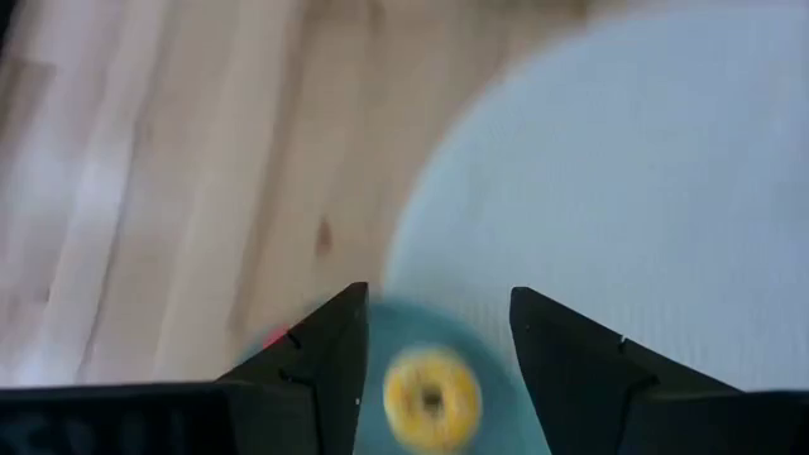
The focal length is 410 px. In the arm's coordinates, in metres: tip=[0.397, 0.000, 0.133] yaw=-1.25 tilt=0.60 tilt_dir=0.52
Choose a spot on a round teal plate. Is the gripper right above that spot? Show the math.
Round teal plate: at (406, 326)
Where the gripper would land: (456, 315)
Gap right in the image ≈ -0.028 m
Gap up in the image ≈ -0.006 m
Image right, in the arm's axes = (cos(yaw), sin(yaw)) = (cos(-1.25), sin(-1.25)) = (0.315, -0.949)
Image up, in the arm's axes = (-sin(yaw), cos(yaw)) = (0.949, 0.315)
Move = gap right × image right + gap up × image up = -0.028 × (0.315, -0.949) + (-0.006) × (0.949, 0.315) = (-0.015, 0.025) m
New position = tip + move = (0.397, 0.000) + (-0.015, 0.025) = (0.382, 0.025) m
Length of the move = √((-0.015)² + 0.025²) = 0.029 m
Lined up (within 0.02 m)? 0.029 ≥ 0.02, so no
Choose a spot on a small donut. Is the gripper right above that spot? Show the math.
Small donut: at (431, 393)
Where the gripper would land: (456, 315)
Gap right in the image ≈ -0.014 m
Gap up in the image ≈ -0.040 m
Image right, in the arm's axes = (cos(yaw), sin(yaw)) = (cos(-1.25), sin(-1.25)) = (0.315, -0.949)
Image up, in the arm's axes = (-sin(yaw), cos(yaw)) = (0.949, 0.315)
Move = gap right × image right + gap up × image up = -0.014 × (0.315, -0.949) + (-0.040) × (0.949, 0.315) = (-0.042, 0.001) m
New position = tip + move = (0.397, 0.000) + (-0.042, 0.001) = (0.355, 0.001) m
Length of the move = √((-0.042)² + 0.001²) = 0.042 m
Lined up (within 0.02 m)? 0.042 ≥ 0.02, so no
